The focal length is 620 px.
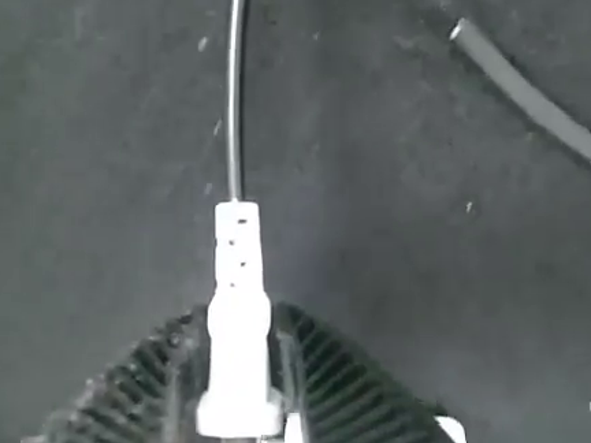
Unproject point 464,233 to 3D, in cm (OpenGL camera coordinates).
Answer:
(4.0, -0.3, -14.8)

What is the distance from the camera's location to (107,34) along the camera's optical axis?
0.439 feet

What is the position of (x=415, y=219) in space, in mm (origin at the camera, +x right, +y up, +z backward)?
(29, 0, -147)

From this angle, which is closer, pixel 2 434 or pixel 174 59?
pixel 174 59

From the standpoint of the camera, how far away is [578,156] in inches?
5.48

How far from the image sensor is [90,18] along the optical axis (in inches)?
5.21

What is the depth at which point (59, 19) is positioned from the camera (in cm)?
13.3

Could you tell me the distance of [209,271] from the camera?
6.10 inches

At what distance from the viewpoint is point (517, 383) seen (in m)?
0.164

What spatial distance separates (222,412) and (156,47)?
0.077m

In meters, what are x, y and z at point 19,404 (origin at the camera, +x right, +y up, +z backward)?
(-0.079, -0.052, -0.175)

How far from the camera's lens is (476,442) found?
0.173 metres

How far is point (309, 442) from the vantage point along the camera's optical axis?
0.302ft

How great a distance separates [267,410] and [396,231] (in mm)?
55

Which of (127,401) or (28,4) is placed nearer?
(127,401)

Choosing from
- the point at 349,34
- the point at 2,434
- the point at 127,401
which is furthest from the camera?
the point at 2,434

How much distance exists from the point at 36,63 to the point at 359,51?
0.230 feet

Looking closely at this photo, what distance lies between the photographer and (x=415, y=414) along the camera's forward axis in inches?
3.80

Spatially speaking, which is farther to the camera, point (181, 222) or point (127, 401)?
point (181, 222)

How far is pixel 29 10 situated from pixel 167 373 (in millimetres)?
83

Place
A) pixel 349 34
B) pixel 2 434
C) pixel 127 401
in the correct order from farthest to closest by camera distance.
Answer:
pixel 2 434, pixel 349 34, pixel 127 401

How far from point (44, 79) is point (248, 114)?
0.045 m
